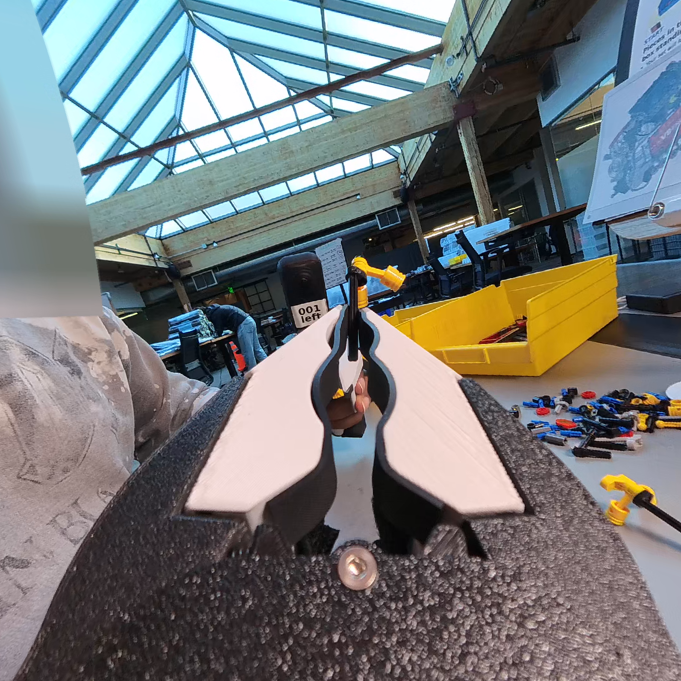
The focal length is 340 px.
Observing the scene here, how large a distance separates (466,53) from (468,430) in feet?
19.401

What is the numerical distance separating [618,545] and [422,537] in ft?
0.112

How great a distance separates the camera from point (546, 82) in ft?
16.070

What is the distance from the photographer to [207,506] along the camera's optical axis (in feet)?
0.212

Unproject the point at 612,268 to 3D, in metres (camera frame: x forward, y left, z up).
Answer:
(0.535, -0.439, 0.112)

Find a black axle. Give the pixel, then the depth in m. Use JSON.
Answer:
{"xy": [352, 328], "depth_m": 0.138}

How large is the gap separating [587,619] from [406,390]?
0.054 metres

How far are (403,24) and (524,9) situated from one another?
5.454ft

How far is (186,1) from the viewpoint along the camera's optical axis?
188.81 inches

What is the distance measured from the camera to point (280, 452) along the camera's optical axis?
0.075 meters

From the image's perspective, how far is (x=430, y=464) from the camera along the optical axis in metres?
0.071

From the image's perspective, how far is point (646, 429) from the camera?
0.260 meters

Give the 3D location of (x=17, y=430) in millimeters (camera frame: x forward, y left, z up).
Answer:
(248, 222, -64)

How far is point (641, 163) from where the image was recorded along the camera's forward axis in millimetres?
290

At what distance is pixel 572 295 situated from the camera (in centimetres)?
46.7

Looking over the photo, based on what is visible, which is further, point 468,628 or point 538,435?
point 538,435

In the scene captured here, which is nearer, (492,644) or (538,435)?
(492,644)
